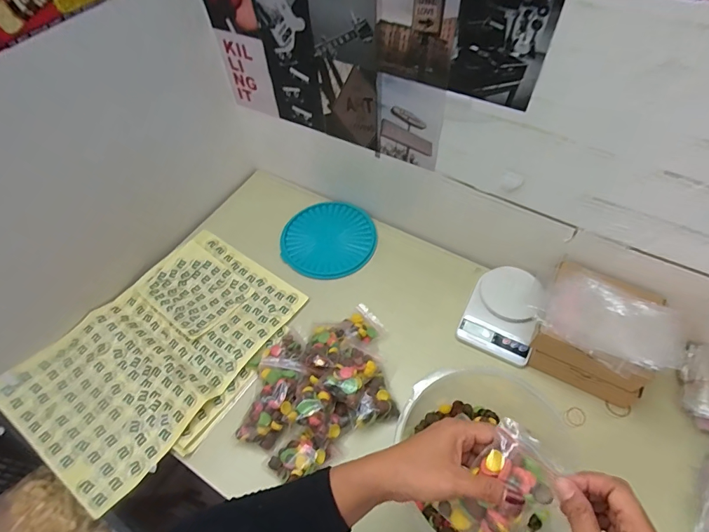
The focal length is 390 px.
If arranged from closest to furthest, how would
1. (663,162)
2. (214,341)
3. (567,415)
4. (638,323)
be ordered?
(663,162), (638,323), (567,415), (214,341)

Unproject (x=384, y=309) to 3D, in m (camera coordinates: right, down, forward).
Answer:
(0.059, 0.086, 0.769)

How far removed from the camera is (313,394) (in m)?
0.626

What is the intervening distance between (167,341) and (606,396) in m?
0.767

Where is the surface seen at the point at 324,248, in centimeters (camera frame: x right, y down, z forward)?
(-6.7, -3.7, 85.9)

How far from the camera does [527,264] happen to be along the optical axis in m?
0.762

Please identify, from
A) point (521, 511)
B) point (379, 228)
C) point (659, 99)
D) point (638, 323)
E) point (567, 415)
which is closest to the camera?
point (521, 511)

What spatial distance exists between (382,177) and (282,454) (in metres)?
0.584

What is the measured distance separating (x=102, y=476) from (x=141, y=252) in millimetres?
441

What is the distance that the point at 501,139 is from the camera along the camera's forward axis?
59.4 centimetres

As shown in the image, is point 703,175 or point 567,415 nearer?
point 703,175

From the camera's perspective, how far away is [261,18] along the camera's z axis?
661 mm

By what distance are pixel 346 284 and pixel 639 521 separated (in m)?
0.576

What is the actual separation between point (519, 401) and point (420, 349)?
0.184 metres

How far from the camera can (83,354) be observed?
0.713 meters

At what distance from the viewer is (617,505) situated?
309 mm

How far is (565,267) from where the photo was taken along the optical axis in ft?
2.228

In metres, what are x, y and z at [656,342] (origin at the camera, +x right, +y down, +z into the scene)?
(0.431, 0.109, 0.564)

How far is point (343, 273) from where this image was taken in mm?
821

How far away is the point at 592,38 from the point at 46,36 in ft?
2.321

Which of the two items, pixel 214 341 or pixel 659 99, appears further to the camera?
pixel 214 341

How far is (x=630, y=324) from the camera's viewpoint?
58.4cm
